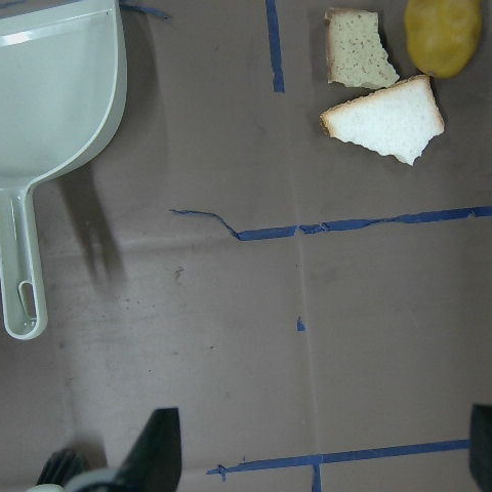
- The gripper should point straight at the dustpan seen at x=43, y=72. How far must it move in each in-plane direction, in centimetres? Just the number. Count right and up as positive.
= (-24.5, 19.0)
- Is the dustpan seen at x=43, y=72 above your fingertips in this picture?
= yes
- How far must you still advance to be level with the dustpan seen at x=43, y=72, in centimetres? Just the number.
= 31.4
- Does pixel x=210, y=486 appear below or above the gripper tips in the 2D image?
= below
